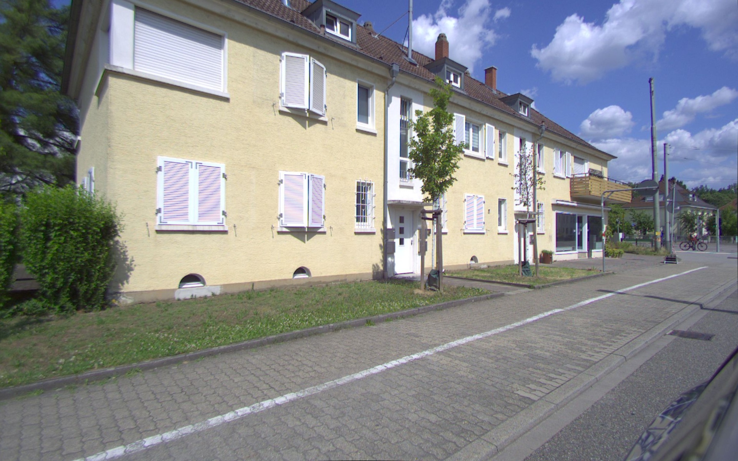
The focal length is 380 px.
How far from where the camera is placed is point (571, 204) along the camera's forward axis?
20797 mm

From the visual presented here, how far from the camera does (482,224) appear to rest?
15.3 m

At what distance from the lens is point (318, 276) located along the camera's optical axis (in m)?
10.2

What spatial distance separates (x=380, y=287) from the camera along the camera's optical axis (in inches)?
376

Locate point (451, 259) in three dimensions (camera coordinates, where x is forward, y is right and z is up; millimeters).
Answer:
(13958, 3193, -1189)

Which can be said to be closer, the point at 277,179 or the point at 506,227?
the point at 277,179

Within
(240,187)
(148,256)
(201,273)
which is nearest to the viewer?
(148,256)

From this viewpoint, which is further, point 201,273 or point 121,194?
point 201,273

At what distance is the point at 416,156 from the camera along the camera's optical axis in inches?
346

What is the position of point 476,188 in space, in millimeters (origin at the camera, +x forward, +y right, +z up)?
(15085, 4445, 1413)

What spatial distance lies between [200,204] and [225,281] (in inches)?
68.3

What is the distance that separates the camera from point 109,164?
714 centimetres

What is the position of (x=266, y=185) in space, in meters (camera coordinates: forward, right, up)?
(9.29, -2.38, 0.96)

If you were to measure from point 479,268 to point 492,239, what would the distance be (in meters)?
2.01

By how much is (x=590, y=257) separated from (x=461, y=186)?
12.2 m

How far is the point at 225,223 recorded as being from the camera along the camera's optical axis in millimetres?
8600

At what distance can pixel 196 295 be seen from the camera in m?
8.16

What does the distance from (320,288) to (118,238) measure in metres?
4.24

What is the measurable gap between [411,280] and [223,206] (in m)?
5.48

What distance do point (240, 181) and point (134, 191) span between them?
2.17 meters

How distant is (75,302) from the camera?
6557 mm

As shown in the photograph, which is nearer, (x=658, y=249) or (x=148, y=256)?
(x=148, y=256)

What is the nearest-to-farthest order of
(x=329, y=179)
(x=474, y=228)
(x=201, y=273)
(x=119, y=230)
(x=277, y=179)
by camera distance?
(x=119, y=230), (x=201, y=273), (x=277, y=179), (x=329, y=179), (x=474, y=228)
